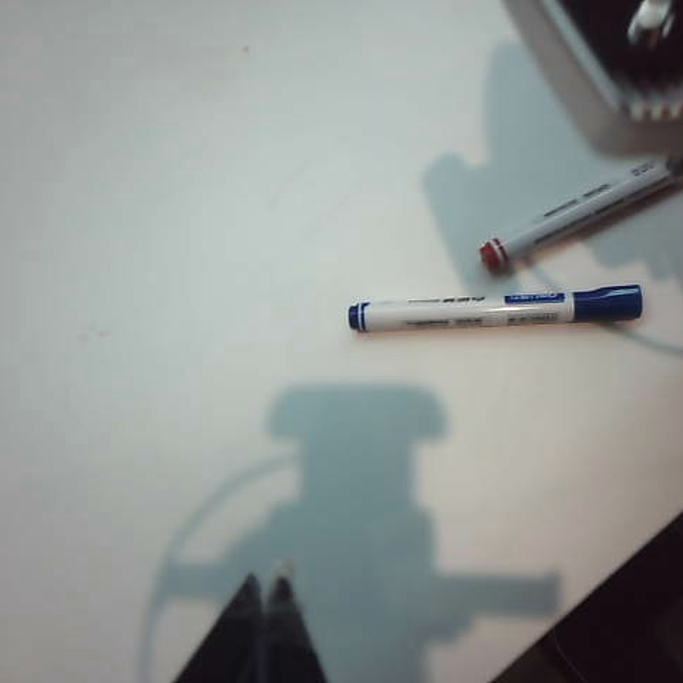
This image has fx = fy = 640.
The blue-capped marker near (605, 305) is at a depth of 31.6 centimeters.
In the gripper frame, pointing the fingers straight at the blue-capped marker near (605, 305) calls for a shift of 14.2 centimeters to the right and 5.7 centimeters down.
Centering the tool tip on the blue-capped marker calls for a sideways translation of 14.2 centimeters to the right.
